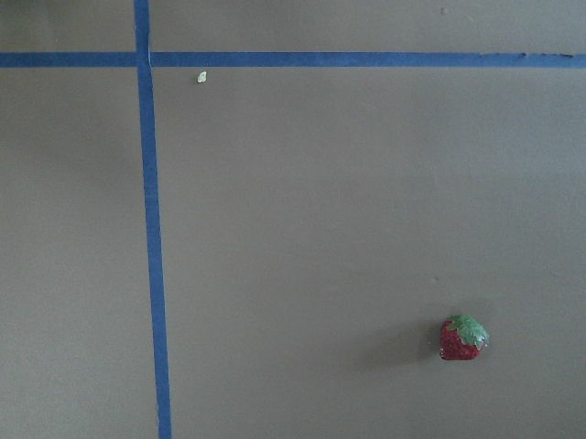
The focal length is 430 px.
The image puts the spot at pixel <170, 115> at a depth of 0.291 m.
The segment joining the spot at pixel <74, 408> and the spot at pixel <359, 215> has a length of 0.255 m.
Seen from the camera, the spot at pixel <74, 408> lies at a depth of 0.315 m.
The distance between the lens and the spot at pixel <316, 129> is 0.298 m.
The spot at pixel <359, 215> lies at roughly 0.308 m from the camera.
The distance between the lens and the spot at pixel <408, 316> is 0.321 m.
